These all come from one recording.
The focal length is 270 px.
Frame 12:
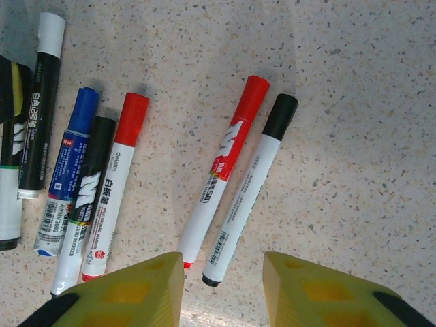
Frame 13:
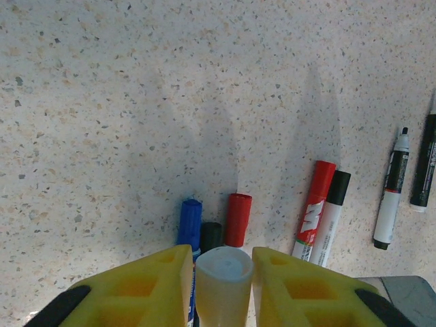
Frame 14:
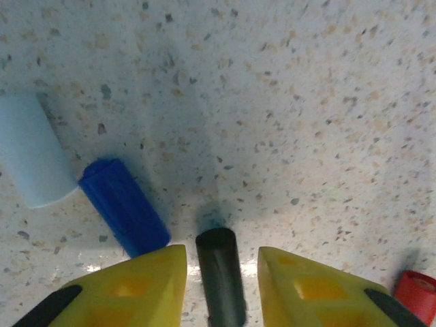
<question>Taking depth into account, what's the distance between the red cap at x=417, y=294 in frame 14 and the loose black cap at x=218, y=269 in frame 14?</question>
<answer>Roughly 3.7 in</answer>
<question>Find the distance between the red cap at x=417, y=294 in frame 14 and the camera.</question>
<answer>Roughly 4.6 in</answer>
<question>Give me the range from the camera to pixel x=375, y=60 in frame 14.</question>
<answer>Roughly 3.8 in</answer>
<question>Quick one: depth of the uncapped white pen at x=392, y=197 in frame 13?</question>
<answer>Roughly 11.0 in</answer>
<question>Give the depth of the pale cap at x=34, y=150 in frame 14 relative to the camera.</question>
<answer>Roughly 2.9 in</answer>
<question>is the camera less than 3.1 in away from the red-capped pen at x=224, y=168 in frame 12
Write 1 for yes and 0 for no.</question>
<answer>0</answer>
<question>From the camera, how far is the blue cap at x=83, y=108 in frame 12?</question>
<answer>Roughly 7.7 in</answer>
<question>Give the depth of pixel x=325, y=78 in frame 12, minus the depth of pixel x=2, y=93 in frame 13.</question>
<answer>2.2 in</answer>
